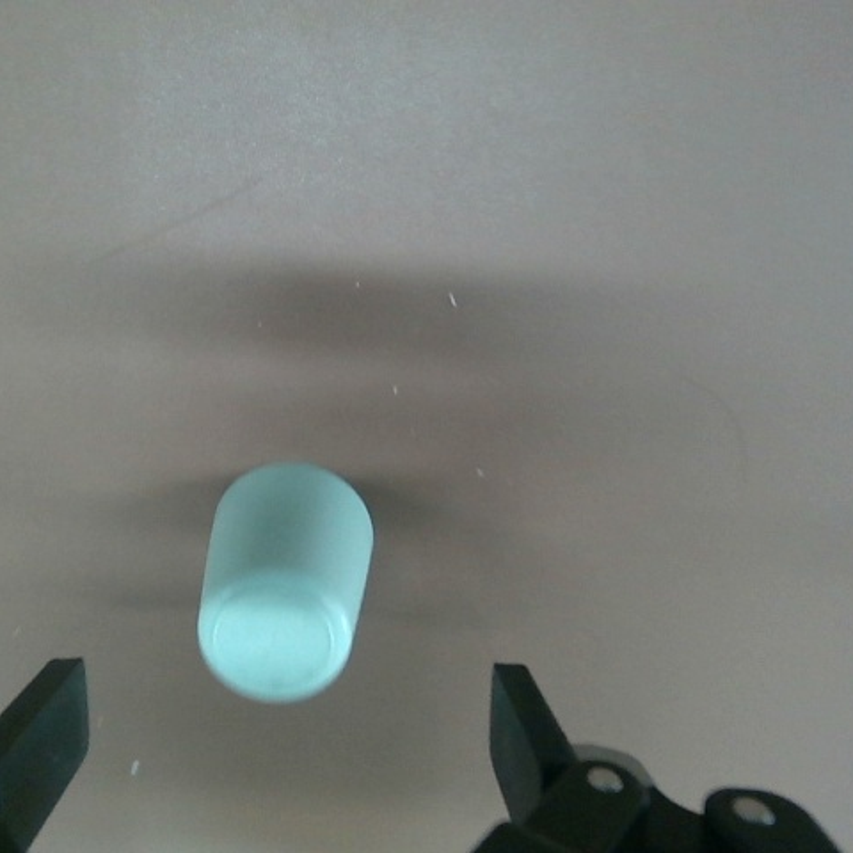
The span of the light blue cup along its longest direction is 10.3 centimeters.
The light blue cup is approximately 6.2 centimeters in width.
